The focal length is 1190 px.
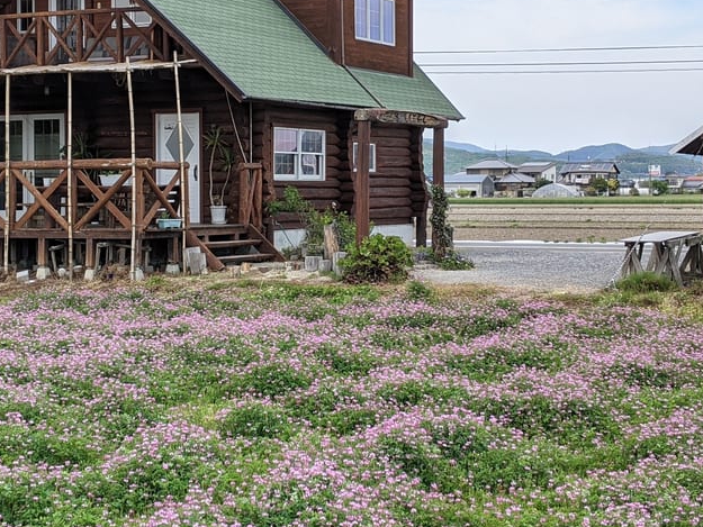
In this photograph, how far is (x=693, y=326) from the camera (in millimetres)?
14528

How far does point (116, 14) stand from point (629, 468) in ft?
60.4

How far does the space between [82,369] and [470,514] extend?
16.8ft

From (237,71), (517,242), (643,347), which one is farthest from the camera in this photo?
(517,242)

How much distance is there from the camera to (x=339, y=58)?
92.3 ft

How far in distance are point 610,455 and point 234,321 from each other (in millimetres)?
6970

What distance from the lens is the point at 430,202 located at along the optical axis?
30776 millimetres

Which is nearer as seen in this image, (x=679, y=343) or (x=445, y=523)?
(x=445, y=523)

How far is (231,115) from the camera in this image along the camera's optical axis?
24.8 m

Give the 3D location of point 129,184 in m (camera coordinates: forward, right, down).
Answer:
(22.33, -4.16, -1.48)

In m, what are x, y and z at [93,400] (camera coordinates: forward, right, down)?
(9.90, -2.11, 1.12)

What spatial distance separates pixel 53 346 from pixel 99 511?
5804mm

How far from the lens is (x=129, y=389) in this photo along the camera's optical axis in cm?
1030

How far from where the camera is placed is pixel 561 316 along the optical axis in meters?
15.3

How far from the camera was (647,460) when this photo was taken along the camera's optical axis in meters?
8.19

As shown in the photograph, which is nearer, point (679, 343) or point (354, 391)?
point (354, 391)

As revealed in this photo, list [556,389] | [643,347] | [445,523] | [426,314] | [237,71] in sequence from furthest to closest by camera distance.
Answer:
[237,71], [426,314], [643,347], [556,389], [445,523]

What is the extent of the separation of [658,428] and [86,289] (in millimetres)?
12387

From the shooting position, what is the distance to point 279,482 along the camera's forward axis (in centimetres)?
746

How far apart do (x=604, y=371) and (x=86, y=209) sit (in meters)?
14.5

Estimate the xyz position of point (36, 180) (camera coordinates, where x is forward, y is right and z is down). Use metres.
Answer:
(26.84, -7.12, -1.88)

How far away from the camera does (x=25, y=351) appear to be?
40.6 feet

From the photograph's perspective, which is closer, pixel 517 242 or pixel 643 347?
pixel 643 347
